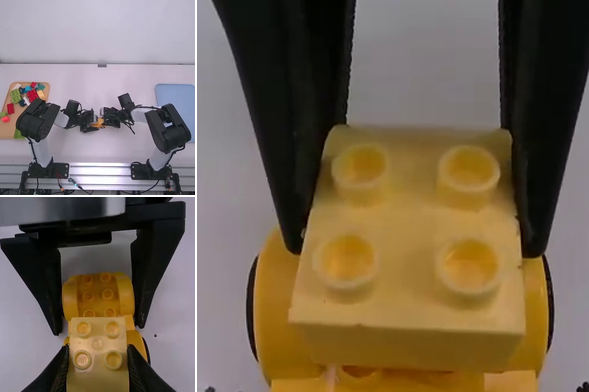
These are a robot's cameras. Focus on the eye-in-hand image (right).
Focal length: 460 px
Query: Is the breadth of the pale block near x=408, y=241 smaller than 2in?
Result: Yep.
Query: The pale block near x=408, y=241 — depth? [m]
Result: 0.073m.
